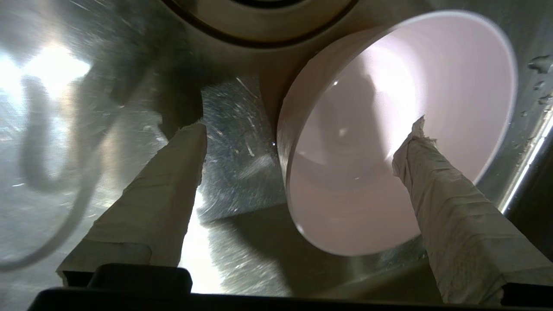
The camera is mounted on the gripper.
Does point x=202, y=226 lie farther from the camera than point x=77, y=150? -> yep
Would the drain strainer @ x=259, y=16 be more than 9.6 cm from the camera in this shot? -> yep
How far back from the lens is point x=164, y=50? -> Looks like 12.1 cm.
